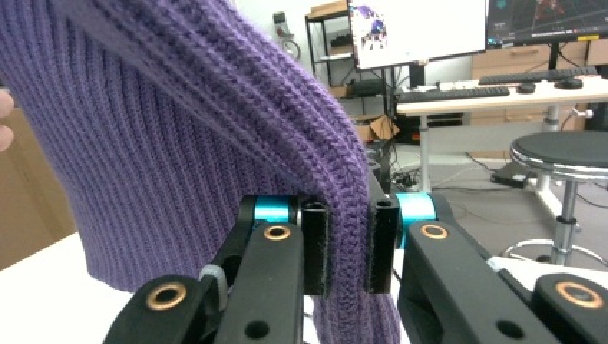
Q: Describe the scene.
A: A black gripper with blue bands is pinching a piece of ribbed knit fabric above a white surface. Behind it is a room with a desk holding monitors and keyboards, a round stool, and cables on the floor. Cardboard boxes and a dark shelf are also visible in the background.
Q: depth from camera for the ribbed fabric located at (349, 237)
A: Looks like 8.9 cm.
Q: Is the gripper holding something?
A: Yes, the gripper is holding a piece of fabric.
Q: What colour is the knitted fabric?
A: The knitted fabric is purple.
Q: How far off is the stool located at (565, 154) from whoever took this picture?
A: That's 80.9 cm.
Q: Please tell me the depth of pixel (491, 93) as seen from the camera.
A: 123.2 cm from the camera.
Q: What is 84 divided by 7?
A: It's 12.
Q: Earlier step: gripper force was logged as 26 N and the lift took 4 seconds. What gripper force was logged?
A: The logged gripper force was 26 N.
